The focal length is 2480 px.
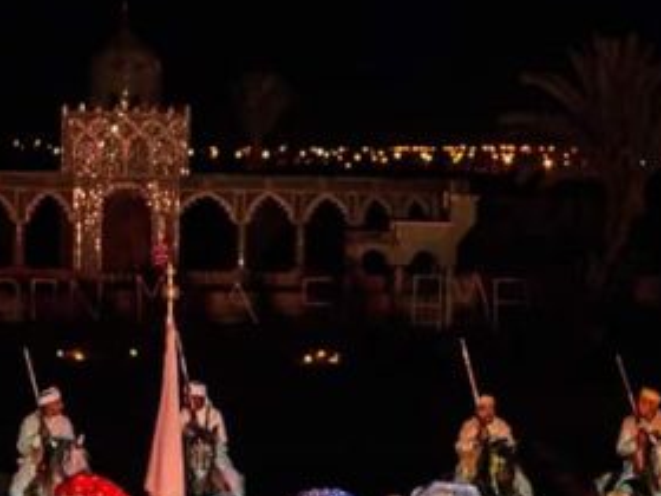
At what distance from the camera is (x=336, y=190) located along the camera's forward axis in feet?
195

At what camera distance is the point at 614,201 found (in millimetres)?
55974

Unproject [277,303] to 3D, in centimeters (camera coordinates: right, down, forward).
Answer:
(-113, 119, 5324)

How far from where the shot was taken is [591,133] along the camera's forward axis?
189ft

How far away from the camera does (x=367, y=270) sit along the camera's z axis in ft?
190

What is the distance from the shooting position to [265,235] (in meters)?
69.5

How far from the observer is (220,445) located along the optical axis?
17.9 meters

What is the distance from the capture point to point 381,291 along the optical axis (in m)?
52.6

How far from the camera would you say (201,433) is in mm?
17887

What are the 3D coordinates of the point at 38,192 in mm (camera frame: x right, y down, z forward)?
(-6916, -1304, 59517)

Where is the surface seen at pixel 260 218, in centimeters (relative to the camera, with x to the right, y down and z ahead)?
(-194, -82, 6955)

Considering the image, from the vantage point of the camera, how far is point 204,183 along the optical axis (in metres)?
59.8
